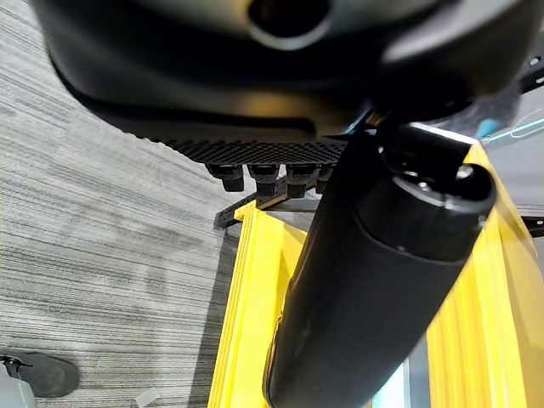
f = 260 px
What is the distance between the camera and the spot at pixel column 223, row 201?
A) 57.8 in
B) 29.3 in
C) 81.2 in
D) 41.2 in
B) 29.3 in

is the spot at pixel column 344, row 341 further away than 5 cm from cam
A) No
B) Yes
B) Yes

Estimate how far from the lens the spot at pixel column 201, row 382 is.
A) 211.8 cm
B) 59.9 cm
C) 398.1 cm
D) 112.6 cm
B) 59.9 cm

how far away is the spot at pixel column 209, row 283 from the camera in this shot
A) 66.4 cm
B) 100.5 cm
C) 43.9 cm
A) 66.4 cm

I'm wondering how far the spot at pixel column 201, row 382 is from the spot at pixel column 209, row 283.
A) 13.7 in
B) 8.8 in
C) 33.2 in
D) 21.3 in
B) 8.8 in

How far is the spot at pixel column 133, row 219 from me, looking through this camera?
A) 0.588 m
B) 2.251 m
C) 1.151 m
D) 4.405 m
A) 0.588 m

